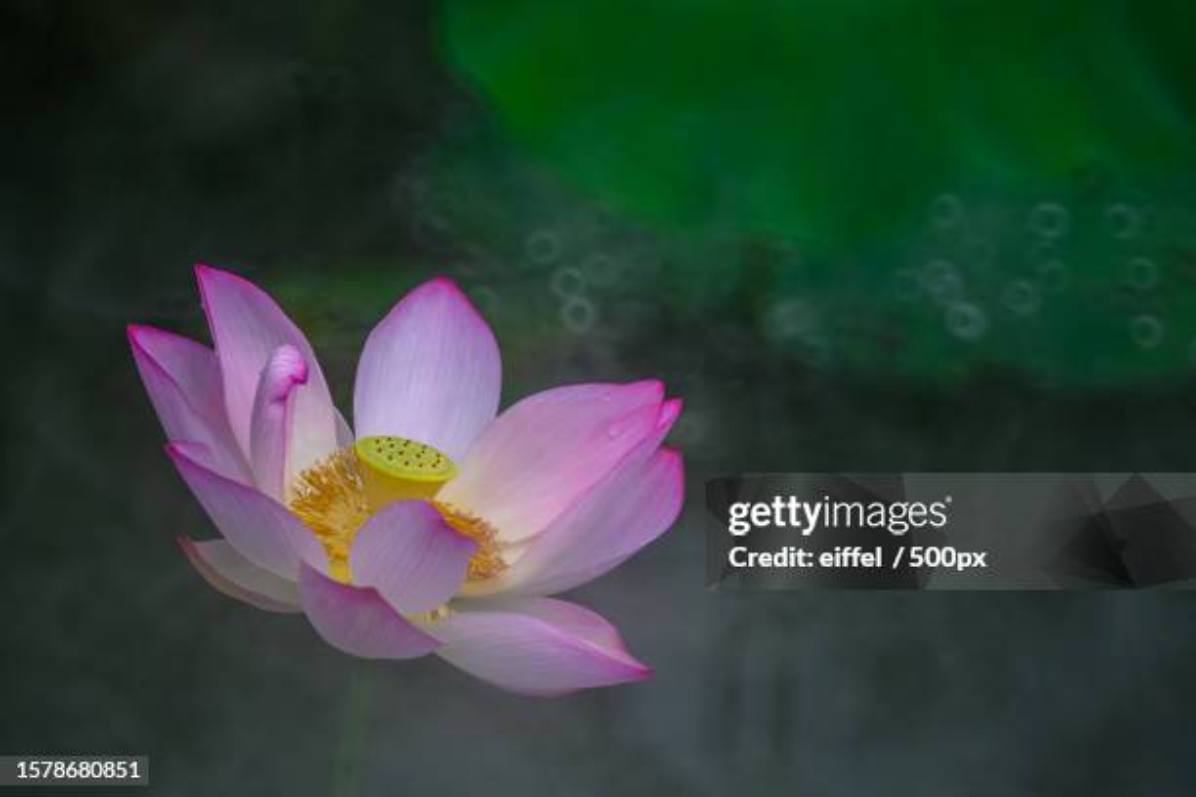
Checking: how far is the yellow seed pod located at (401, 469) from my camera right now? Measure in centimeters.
about 70.9 centimeters
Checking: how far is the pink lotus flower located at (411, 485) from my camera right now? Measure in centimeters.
about 70.7 centimeters
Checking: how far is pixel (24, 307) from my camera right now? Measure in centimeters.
about 92.2 centimeters
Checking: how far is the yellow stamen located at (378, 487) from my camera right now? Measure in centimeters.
about 71.3 centimeters
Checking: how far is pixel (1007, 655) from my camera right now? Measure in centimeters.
about 93.2 centimeters
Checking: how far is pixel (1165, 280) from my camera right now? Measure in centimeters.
about 93.1 centimeters
